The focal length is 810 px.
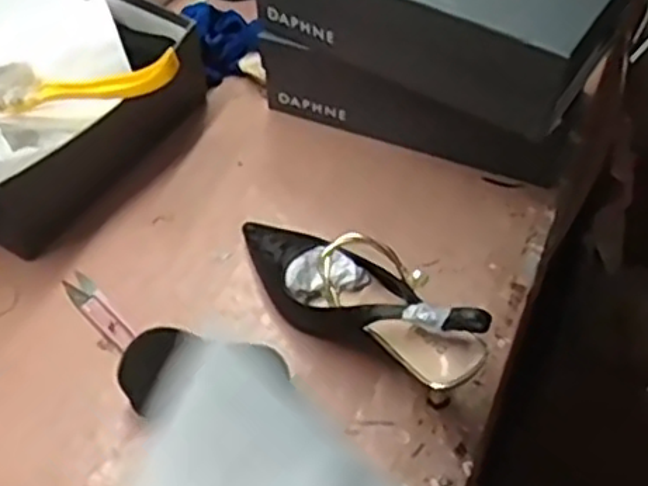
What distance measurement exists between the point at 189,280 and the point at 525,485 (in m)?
0.744

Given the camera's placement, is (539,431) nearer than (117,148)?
No

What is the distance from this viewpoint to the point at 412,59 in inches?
26.72

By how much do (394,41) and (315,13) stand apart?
0.262ft

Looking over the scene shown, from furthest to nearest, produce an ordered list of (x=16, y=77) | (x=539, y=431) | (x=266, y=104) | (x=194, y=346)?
(x=539, y=431), (x=266, y=104), (x=16, y=77), (x=194, y=346)

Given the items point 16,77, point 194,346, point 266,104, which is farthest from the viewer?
point 266,104

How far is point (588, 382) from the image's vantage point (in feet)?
3.588

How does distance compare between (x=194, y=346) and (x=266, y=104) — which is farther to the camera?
(x=266, y=104)

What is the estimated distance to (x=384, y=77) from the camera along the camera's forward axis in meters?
0.711

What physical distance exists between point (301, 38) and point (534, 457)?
2.419ft

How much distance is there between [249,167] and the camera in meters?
0.783

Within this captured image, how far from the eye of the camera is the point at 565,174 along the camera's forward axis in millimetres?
771

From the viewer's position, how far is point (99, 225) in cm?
73.7

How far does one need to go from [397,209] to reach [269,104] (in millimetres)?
186

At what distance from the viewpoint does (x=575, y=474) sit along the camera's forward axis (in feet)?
3.769

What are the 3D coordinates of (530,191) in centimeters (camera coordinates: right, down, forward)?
(19.2, -4.8, 75.3)

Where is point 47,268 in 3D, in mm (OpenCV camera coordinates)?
(-240, 22, 706)

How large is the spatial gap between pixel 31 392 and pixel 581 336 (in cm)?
71.7

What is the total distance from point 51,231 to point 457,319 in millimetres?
374

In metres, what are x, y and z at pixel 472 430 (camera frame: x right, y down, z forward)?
(0.111, 0.140, 0.616)

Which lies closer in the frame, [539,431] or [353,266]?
[353,266]

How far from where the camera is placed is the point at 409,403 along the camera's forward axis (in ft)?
2.074

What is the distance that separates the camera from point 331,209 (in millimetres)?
744
